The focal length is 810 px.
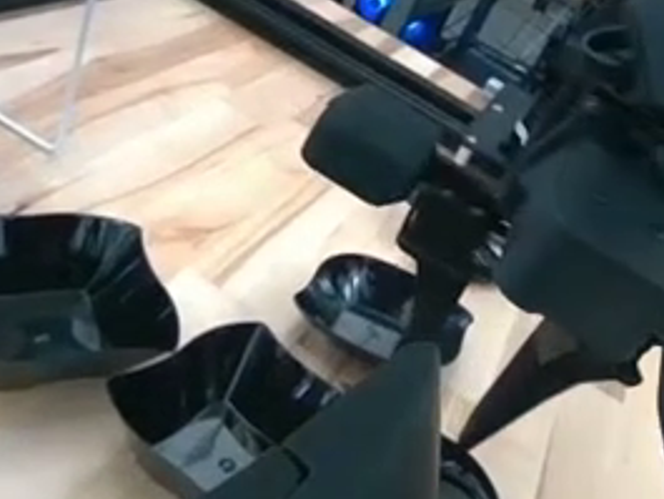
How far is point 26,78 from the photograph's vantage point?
550 millimetres

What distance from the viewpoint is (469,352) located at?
0.492 meters

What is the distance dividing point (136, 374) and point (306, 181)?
0.841 feet

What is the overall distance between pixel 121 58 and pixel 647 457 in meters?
0.453

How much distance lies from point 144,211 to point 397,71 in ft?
1.163

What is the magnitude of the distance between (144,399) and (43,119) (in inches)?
9.48

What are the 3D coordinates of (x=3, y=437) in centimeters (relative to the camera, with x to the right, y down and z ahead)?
(-12.4, 7.3, 34.2)

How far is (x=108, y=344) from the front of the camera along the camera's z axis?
36.4 cm

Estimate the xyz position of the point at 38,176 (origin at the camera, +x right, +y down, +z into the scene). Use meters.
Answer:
(-0.156, -0.040, 0.477)

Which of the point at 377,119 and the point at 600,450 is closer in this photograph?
the point at 377,119

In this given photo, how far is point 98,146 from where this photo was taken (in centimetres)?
52.0

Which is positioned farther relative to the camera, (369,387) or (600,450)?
(600,450)

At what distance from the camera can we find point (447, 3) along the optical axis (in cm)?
243.6

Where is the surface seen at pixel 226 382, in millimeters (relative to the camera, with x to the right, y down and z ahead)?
(-45, 59, 375)

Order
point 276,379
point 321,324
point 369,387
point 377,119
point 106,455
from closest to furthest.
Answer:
point 369,387 < point 377,119 < point 106,455 < point 276,379 < point 321,324

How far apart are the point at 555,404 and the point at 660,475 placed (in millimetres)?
76

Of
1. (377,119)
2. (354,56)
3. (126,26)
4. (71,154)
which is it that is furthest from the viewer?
(354,56)

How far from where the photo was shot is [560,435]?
46.0cm

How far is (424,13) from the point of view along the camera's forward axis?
86.23 inches

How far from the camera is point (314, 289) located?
44.4cm

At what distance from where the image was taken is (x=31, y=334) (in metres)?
0.356

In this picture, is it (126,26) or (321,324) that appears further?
(126,26)

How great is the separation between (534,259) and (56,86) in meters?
0.411
